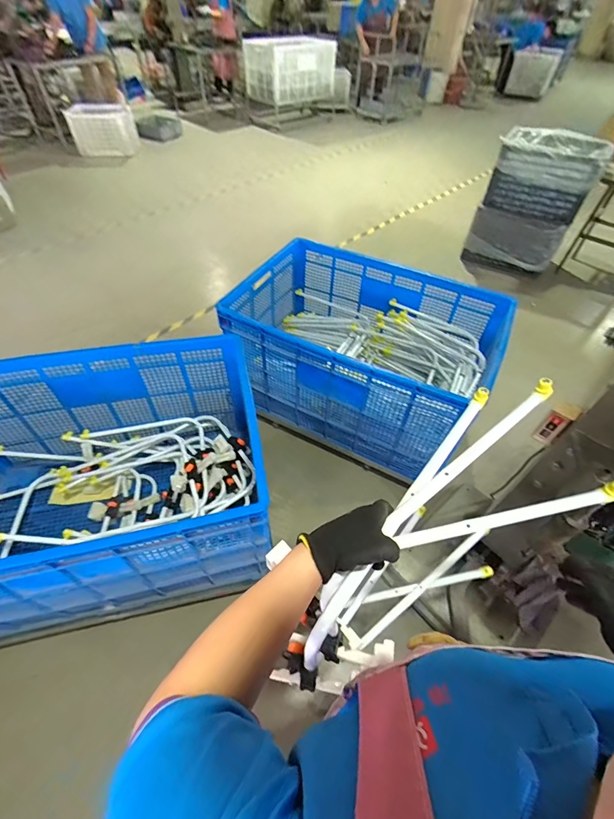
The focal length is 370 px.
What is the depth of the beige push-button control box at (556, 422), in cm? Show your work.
Opposite edges: (535, 440), (574, 405)
True size ≈ 12.6 cm
Size in the image = √((574 - 535)² + (440 - 405)²) = 52 px
Distance = focal length × true size / size in the image = 370 × 12.6 / 52 = 89.7 cm
